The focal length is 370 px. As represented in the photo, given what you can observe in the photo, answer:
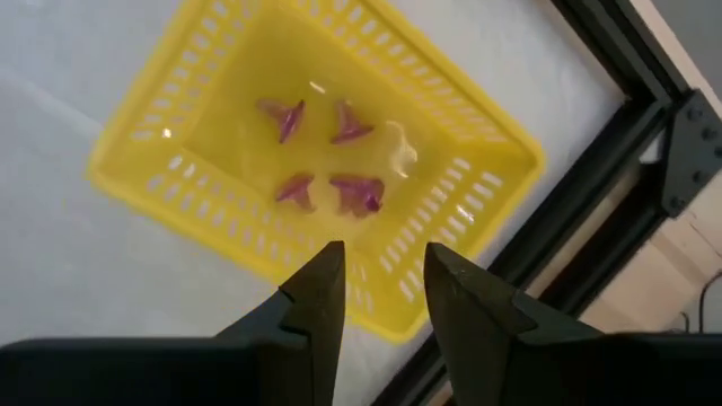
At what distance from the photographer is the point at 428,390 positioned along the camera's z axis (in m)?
0.246

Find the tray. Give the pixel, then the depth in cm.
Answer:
[474,214], 17.6 cm

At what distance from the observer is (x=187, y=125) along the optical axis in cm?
17.4

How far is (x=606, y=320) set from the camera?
0.938 feet

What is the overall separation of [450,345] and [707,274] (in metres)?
0.335

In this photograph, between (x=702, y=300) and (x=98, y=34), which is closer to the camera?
(x=98, y=34)

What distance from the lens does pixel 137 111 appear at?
12.5 cm

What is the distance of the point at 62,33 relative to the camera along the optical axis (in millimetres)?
158

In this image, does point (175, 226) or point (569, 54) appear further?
point (569, 54)

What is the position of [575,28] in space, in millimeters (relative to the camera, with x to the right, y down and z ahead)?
(123, -98, 204)

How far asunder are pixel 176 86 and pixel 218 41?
0.088 feet

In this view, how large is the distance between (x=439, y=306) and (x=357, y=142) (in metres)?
0.120

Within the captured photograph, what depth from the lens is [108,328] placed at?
202mm

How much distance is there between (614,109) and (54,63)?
0.989ft

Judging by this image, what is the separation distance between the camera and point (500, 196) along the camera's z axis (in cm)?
16.9

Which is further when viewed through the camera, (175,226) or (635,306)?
(635,306)

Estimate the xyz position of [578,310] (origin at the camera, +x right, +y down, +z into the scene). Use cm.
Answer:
(15.2, 7.4, 25.0)

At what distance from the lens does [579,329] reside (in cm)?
6.1
